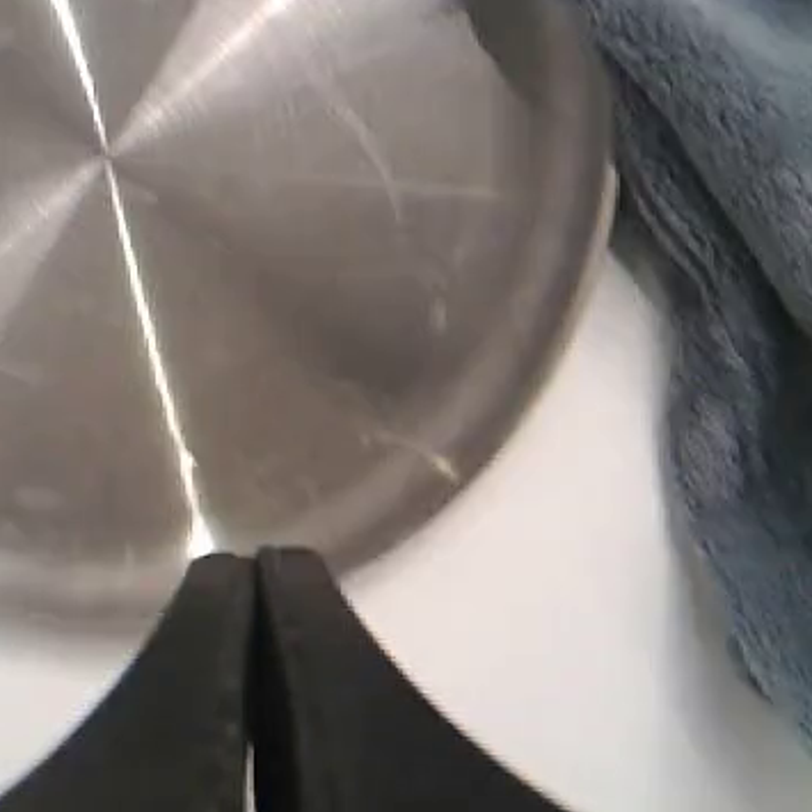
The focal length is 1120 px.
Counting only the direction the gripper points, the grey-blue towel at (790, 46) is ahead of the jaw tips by 14.5 cm.
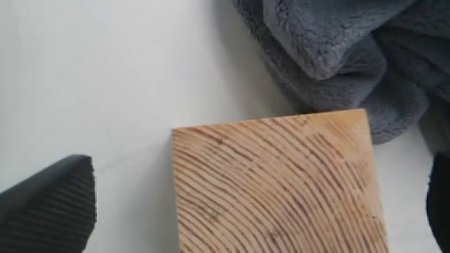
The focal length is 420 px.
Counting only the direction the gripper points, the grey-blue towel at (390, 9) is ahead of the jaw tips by 8.0 cm.
